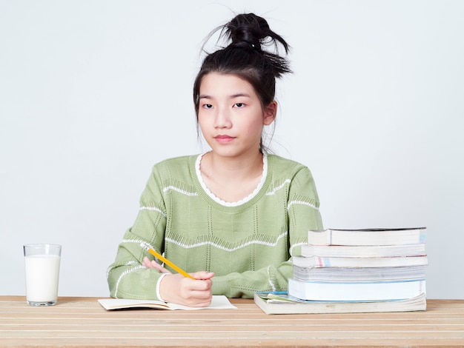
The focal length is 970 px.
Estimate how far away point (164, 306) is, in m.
1.776
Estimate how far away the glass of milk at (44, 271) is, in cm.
180.6
